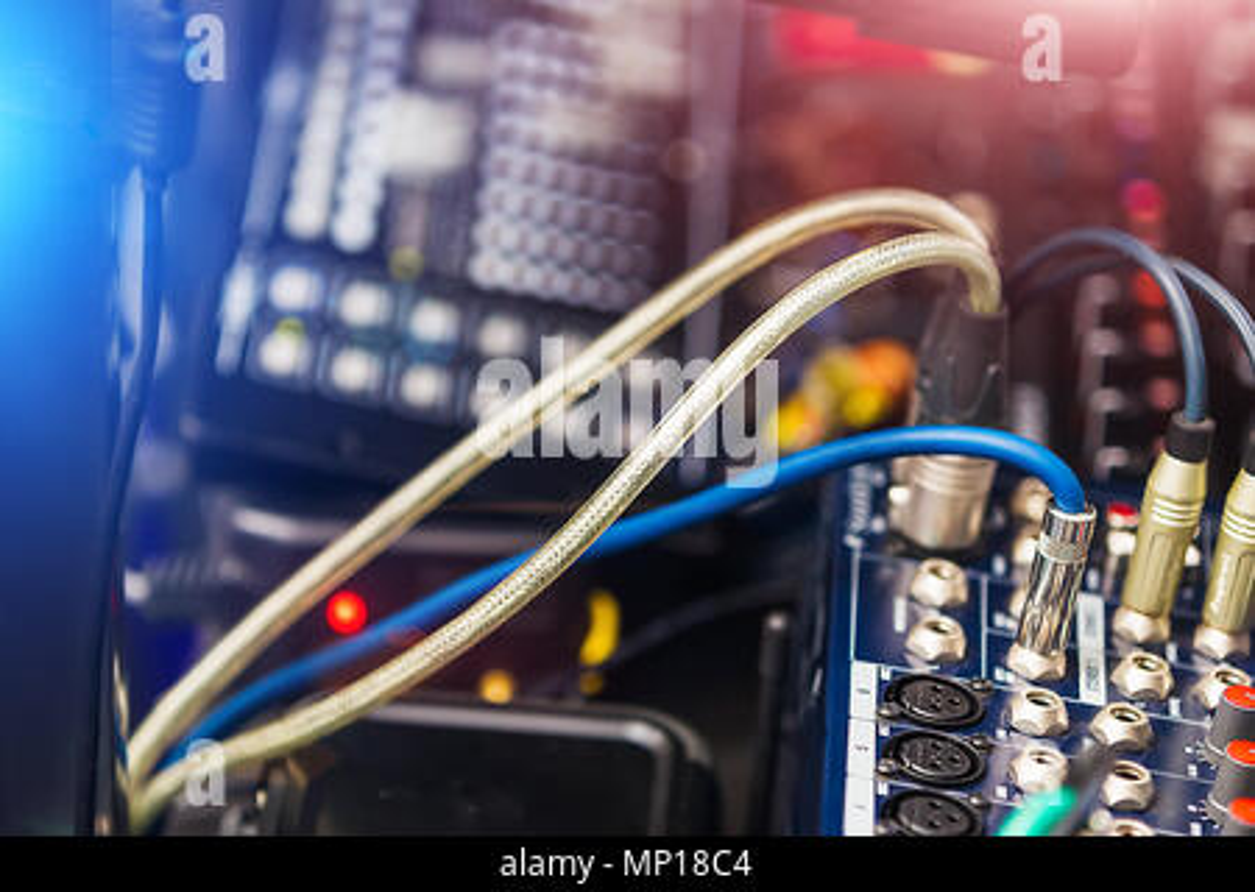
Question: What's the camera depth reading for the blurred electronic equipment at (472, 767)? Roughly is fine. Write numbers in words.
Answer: Sixty-five centimetres

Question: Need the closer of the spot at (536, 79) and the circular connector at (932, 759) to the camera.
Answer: The circular connector at (932, 759)

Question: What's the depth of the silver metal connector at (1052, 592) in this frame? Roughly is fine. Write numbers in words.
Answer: Fifty-nine centimetres

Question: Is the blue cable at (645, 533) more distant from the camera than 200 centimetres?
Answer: No

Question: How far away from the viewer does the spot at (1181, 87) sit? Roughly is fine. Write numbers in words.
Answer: Eighty-six centimetres

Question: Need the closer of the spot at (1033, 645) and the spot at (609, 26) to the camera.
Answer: The spot at (1033, 645)

